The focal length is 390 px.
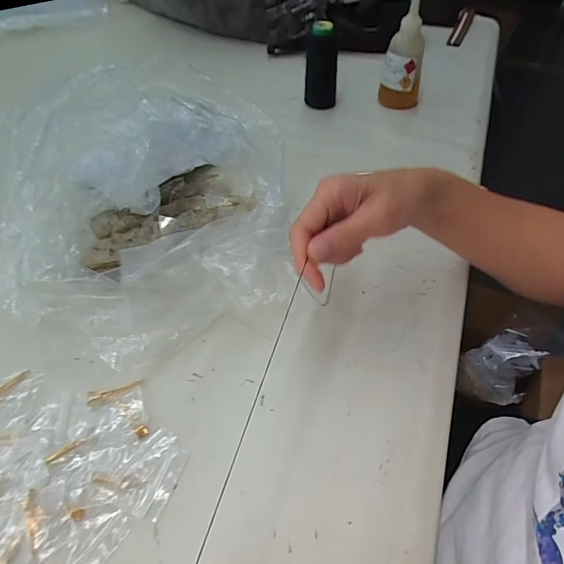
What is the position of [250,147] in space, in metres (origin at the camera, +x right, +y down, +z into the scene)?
(-0.036, -0.155, 0.461)

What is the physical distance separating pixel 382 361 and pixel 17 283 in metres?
0.32

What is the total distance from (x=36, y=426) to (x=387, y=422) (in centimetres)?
27.5

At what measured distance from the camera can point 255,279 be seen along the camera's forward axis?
343 mm

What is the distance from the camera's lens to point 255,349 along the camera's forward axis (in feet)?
1.15

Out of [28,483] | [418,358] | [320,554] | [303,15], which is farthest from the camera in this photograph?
[303,15]

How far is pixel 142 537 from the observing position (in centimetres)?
25.5

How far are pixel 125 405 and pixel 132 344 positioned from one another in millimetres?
52

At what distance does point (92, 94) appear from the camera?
445mm

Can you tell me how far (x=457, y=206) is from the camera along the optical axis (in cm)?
32.2

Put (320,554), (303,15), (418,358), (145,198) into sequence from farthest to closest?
(303,15)
(145,198)
(418,358)
(320,554)

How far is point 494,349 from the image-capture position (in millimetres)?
979

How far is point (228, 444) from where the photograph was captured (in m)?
0.29

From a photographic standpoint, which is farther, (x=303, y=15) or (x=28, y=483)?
(x=303, y=15)

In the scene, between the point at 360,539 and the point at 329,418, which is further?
the point at 329,418

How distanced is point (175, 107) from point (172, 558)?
45.4 centimetres

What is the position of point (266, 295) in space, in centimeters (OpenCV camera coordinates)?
(-1.4, 1.3, 34.1)

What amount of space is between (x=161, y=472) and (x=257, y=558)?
0.296ft

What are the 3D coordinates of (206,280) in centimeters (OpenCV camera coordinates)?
(-6.8, 0.0, 35.2)

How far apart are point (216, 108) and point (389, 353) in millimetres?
334

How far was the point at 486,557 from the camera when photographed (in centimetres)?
27.8

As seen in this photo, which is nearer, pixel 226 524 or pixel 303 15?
pixel 226 524

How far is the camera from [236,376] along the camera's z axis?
1.099 ft
